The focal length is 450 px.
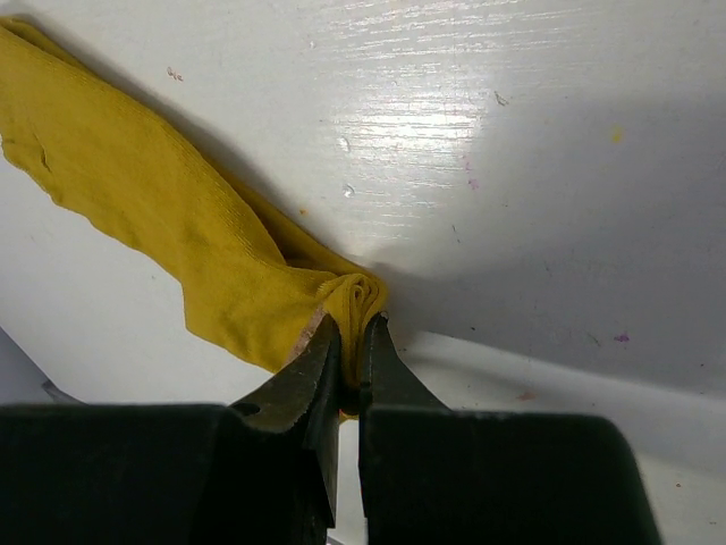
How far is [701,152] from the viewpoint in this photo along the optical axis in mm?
79

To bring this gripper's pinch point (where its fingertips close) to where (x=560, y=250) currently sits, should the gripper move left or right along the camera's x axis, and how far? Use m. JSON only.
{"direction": "right", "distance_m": 0.050}

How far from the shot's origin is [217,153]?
0.143 m

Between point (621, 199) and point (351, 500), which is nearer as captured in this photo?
point (351, 500)

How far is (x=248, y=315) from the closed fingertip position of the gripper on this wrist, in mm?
46

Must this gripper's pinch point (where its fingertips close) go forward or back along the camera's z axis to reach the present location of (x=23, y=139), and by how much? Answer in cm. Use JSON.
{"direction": "forward", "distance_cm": 4.1}

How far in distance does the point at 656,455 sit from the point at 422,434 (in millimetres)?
131

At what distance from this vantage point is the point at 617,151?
0.282 feet

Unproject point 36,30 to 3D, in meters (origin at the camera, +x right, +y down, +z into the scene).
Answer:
(-0.111, -0.079, 0.146)

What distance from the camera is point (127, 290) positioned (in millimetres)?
251

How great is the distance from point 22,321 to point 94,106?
401mm

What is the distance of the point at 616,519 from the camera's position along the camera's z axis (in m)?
0.029

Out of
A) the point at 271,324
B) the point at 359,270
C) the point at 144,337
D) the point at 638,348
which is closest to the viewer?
the point at 638,348

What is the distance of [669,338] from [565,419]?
91 millimetres

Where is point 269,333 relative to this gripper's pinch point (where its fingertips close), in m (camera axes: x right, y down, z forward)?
(-0.034, 0.006, 0.023)

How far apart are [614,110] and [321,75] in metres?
0.065

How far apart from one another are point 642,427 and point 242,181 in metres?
0.141

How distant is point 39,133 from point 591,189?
0.205 metres

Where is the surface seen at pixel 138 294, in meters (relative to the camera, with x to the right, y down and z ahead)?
(-0.130, 0.014, 0.247)

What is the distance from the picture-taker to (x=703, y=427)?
0.114 metres

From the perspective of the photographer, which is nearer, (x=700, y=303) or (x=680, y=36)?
(x=680, y=36)

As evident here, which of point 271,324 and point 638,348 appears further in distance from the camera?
point 271,324

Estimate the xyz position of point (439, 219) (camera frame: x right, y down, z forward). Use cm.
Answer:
(1.8, -1.3, 11.6)

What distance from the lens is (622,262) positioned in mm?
99

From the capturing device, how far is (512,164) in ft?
0.321

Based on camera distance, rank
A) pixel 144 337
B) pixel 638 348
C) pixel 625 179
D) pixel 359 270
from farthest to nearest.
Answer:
pixel 144 337 → pixel 359 270 → pixel 638 348 → pixel 625 179

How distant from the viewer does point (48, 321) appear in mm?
390
